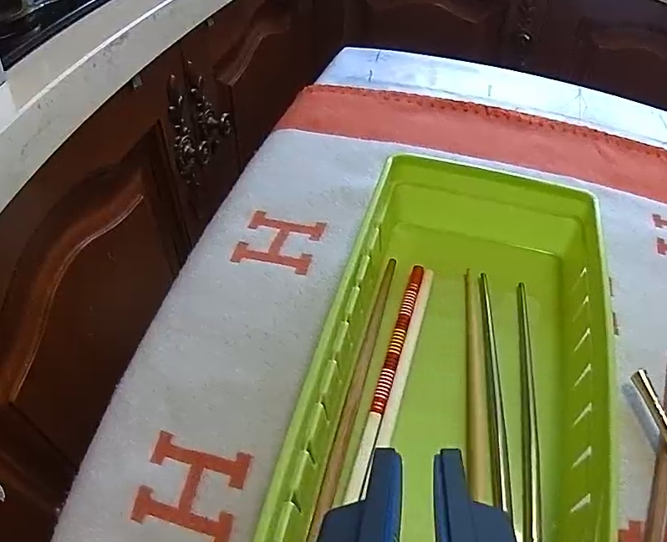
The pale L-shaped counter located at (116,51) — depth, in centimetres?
33.0 centimetres.
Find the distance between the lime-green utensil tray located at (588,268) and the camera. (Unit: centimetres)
24.2 centimetres.
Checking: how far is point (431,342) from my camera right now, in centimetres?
25.7 centimetres.
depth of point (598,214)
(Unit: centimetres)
25.4 centimetres.
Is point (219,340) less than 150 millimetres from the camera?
Nope.
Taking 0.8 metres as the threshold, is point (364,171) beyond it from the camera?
Nope.
